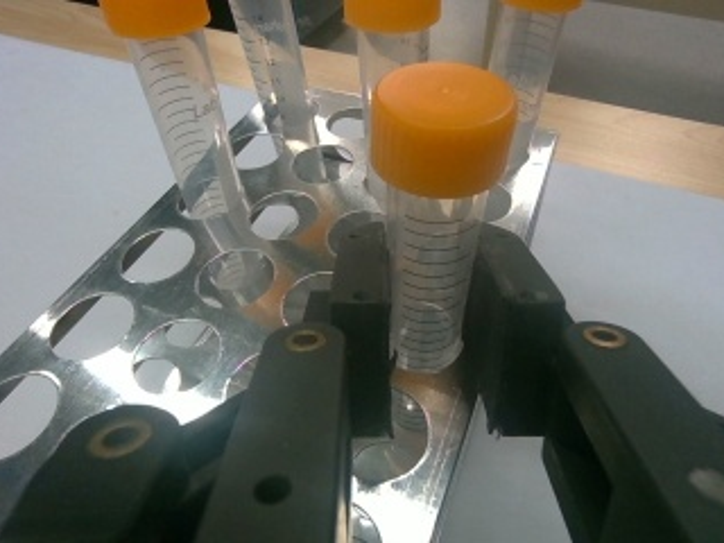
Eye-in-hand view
the spot at pixel column 202, row 338 distance from viewpoint (mm) ... 114
line length the spot at pixel column 286, row 419 to the spot at pixel column 397, row 421 (mm) ... 37
depth of the spot at pixel column 286, row 419 (mm) ... 59
nearer item, the spot at pixel column 179, row 304 vs the spot at pixel column 397, row 421 ... spot at pixel column 397, row 421
straight-line distance the spot at pixel column 419, row 290 to the spot at pixel column 374, row 390 (mm) ... 18
the spot at pixel column 374, row 390 depth estimate (mm) ... 80
est. distance the spot at pixel column 179, row 304 to the spot at pixel column 202, row 338 (mm) ... 12
